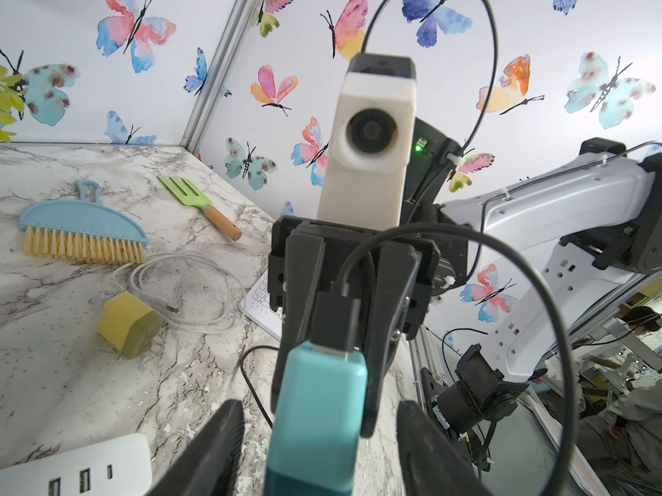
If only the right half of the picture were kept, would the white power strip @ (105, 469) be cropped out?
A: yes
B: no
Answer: A
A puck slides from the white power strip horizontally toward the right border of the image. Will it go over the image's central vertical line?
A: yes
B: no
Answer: A
